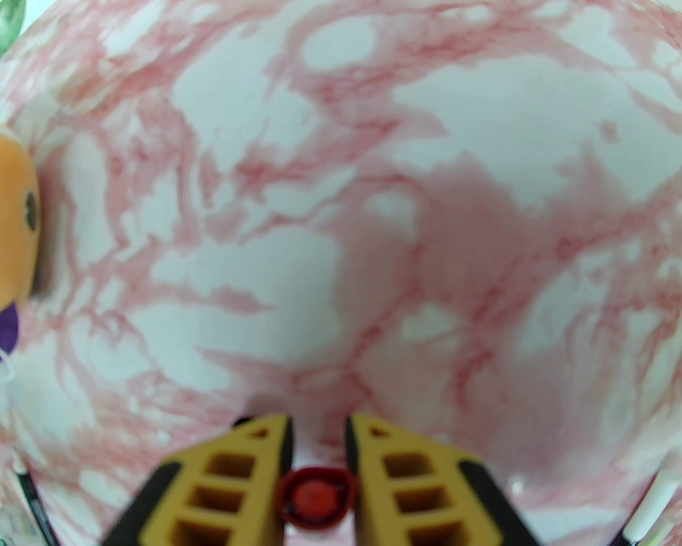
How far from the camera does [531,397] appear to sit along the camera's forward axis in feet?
0.286

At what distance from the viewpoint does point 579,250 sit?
0.284 feet

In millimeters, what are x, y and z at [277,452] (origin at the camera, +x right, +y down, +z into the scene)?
(-9, 42, 67)

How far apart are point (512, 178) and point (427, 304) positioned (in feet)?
0.153

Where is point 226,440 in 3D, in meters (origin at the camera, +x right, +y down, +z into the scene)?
(-0.022, 0.042, 0.072)

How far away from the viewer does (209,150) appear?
12.4 cm

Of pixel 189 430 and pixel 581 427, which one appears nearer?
pixel 581 427

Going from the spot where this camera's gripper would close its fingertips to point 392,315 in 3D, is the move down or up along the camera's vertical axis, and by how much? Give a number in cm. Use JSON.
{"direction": "up", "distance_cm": 3.2}

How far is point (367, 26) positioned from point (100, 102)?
0.143m

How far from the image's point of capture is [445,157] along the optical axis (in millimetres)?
101

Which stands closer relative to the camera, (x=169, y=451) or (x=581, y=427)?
(x=581, y=427)

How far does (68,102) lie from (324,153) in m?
0.182

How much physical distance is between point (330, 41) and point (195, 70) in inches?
2.37

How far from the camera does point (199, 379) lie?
118 mm

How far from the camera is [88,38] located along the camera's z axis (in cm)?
17.0

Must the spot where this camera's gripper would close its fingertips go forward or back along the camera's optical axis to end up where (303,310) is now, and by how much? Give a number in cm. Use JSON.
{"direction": "forward", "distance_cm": 2.0}

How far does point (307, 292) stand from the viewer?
109 millimetres

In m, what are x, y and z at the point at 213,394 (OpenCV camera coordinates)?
(-0.038, 0.049, 0.116)

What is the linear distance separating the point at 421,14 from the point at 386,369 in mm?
126

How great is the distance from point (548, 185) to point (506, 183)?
1.5 centimetres

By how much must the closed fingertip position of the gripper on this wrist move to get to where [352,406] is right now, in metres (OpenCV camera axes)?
(0.008, -0.003, 0.013)

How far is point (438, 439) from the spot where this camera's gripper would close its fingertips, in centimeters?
3.5

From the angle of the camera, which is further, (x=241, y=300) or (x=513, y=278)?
(x=241, y=300)

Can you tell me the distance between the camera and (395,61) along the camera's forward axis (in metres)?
0.107

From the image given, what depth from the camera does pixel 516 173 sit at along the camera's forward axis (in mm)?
94
